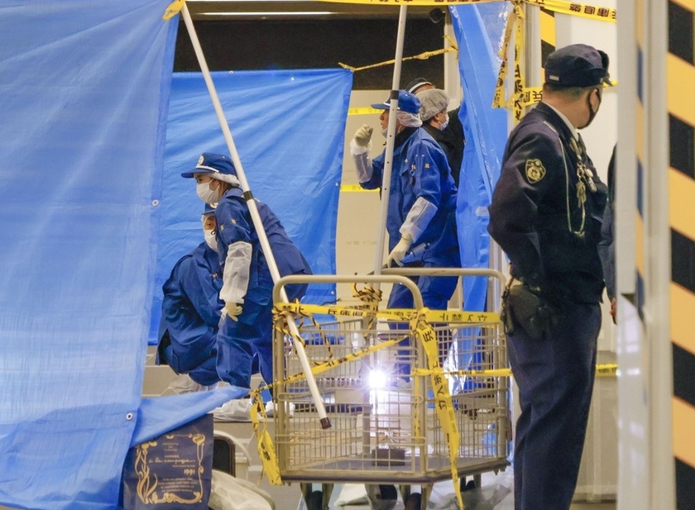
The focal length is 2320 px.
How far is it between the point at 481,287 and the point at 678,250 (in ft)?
31.7

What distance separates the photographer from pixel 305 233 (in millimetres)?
18609

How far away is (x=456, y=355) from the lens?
10173 mm

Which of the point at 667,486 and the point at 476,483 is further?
the point at 476,483

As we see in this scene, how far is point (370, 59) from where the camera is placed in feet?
102

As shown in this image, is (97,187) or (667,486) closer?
(667,486)

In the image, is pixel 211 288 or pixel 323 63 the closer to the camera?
pixel 211 288

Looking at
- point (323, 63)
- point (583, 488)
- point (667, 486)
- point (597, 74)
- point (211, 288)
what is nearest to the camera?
point (667, 486)

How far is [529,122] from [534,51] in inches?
76.6

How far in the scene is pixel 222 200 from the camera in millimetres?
14139

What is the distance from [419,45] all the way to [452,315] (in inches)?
837

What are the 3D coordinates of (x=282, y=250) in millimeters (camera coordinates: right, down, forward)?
(-413, -32, 14749)

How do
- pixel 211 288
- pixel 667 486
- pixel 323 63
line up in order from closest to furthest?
pixel 667 486 < pixel 211 288 < pixel 323 63

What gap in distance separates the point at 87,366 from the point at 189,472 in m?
0.79

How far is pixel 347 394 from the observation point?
9.88 meters

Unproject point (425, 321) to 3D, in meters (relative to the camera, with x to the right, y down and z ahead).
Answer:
(0.33, 0.28, 9.70)

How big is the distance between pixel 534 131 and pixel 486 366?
8.82 ft

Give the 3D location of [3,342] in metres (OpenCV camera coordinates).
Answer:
(-1.58, 0.40, 10.62)

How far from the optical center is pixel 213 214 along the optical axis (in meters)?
16.5

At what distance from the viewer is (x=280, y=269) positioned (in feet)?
48.5

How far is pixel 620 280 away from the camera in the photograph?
4.70 meters

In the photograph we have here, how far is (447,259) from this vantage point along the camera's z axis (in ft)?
49.0

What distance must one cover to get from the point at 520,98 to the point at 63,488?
260 cm
